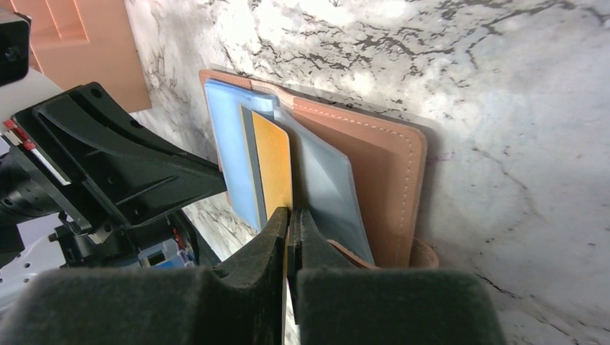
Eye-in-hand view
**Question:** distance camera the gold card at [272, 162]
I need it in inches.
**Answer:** 6.2 inches

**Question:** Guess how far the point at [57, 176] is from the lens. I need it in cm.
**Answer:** 20.2 centimetres

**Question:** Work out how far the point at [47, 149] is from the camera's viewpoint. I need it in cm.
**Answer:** 19.2 centimetres

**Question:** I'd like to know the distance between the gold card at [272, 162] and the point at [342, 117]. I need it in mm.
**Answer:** 53 millimetres

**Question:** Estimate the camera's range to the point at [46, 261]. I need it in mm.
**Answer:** 394 millimetres

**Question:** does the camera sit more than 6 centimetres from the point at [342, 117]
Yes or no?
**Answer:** yes

